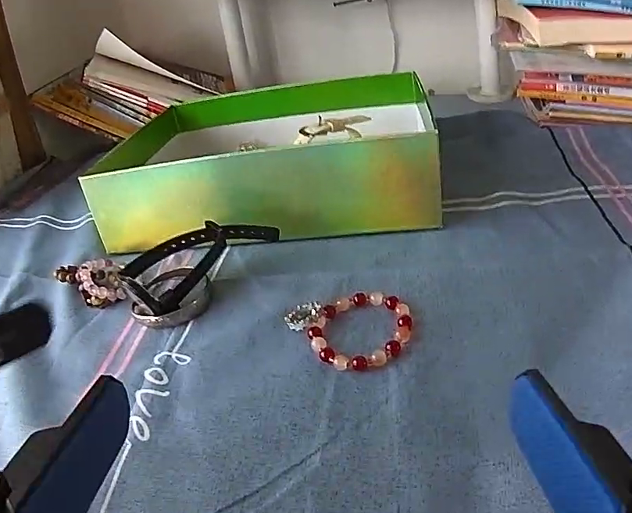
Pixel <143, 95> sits 59.0 cm from the camera.
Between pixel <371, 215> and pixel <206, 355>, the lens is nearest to pixel <206, 355>.
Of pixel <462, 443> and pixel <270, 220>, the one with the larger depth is pixel <270, 220>.
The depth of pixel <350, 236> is 35.1 cm.
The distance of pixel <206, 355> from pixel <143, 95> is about 45.7 cm.
